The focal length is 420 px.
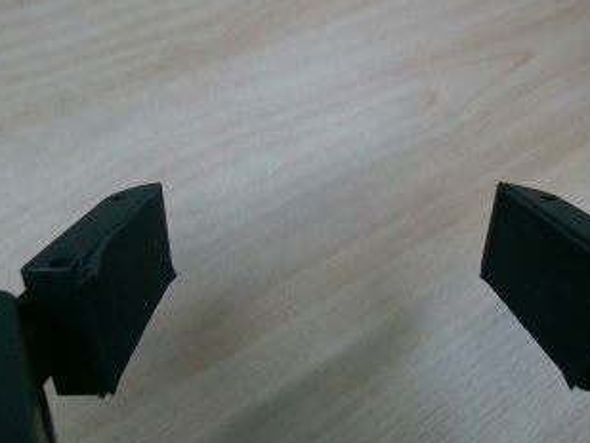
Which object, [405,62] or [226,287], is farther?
[405,62]

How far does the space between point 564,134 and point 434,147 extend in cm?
5.2

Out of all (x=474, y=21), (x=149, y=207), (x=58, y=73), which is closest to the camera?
(x=149, y=207)

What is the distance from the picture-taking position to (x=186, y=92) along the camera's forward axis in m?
0.143

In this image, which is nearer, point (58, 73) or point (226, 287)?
point (226, 287)

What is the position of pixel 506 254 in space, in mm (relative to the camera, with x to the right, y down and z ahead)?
(49, 8, 94)

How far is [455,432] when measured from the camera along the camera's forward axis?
0.351 ft

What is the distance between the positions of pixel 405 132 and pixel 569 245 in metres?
0.078

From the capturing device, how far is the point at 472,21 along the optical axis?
0.169 meters

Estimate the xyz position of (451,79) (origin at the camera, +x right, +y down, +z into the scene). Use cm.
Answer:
(5.9, -5.4, 15.5)

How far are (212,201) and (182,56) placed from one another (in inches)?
2.34

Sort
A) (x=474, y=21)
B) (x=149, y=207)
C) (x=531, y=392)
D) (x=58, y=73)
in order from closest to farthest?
(x=149, y=207) < (x=531, y=392) < (x=58, y=73) < (x=474, y=21)

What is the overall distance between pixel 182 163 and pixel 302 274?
52 mm

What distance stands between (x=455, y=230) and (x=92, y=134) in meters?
0.120

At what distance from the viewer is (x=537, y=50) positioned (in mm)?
166

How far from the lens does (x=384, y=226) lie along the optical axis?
12.9 cm

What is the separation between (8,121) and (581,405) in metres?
0.192

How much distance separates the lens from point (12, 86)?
13.9 centimetres

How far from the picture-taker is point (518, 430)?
10.8cm

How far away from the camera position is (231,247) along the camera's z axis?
0.123 meters

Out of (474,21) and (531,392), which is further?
(474,21)

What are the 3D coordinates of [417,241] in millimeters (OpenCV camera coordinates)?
(38, 6, 128)

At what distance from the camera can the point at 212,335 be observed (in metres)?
0.112
